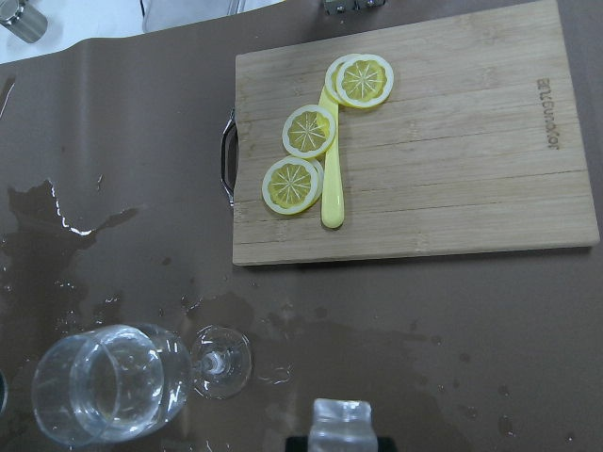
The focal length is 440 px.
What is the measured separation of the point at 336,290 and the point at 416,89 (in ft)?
0.697

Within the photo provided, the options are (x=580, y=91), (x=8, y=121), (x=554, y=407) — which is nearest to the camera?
(x=554, y=407)

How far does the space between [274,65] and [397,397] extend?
14.17 inches

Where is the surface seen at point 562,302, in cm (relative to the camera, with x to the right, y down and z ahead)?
(22.1, 6.7, 37.1)

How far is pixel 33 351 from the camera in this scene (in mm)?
498

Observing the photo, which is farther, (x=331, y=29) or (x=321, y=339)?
(x=331, y=29)

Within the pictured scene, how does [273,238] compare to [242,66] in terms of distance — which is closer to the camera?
[273,238]

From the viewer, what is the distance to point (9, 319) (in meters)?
0.515

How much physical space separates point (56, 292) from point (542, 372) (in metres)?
0.510

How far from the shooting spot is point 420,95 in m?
0.427

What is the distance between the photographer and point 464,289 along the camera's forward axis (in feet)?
1.291

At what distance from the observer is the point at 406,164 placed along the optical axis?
1.365 ft

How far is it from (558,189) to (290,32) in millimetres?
326

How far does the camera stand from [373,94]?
0.432 m

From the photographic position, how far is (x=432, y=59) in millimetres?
432

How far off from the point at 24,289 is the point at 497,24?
0.596 metres

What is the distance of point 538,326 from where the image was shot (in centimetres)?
37.2

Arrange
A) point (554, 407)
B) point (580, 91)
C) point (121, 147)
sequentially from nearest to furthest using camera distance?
point (554, 407) < point (580, 91) < point (121, 147)

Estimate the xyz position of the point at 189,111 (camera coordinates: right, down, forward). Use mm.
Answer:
(-133, -133, 513)

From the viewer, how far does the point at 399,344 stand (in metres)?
0.398

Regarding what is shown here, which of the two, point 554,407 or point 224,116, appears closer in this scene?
point 554,407

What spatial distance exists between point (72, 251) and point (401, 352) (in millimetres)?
389

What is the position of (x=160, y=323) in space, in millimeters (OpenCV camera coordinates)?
(-151, 105, 464)
